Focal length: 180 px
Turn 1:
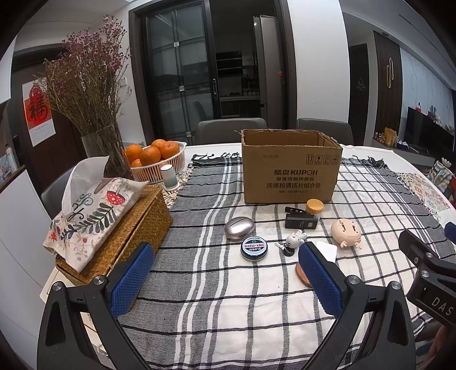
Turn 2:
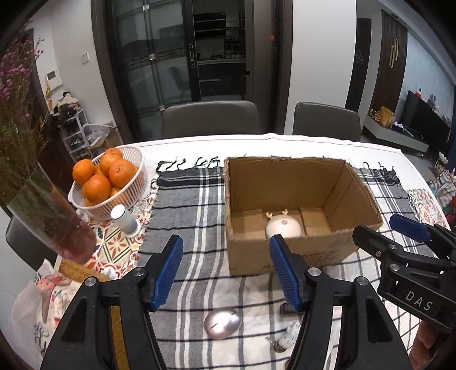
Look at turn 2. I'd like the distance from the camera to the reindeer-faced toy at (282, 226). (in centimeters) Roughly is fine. Approximately 31cm
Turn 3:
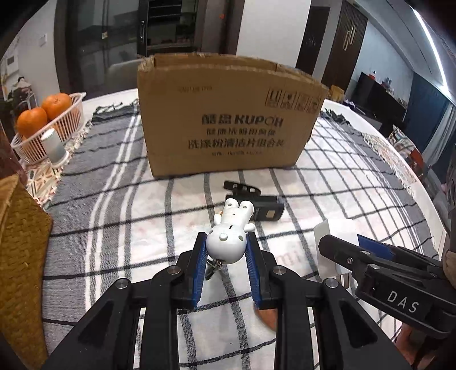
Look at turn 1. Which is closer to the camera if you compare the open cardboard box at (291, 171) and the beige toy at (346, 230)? The beige toy
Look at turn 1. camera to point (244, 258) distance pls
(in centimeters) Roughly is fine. Approximately 30cm
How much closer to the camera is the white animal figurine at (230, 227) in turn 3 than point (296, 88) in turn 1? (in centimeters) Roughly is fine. 117cm
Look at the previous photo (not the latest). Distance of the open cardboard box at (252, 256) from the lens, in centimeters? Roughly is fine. Approximately 21cm
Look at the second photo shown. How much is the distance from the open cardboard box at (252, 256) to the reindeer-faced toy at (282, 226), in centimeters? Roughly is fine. Approximately 12cm
